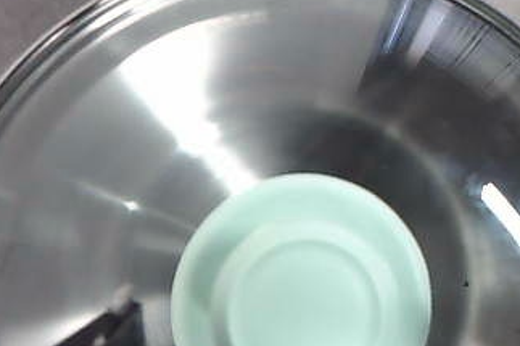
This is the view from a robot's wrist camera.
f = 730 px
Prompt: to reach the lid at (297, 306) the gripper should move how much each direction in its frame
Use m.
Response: left: 0.008 / up: 0.006 / back: 0.005

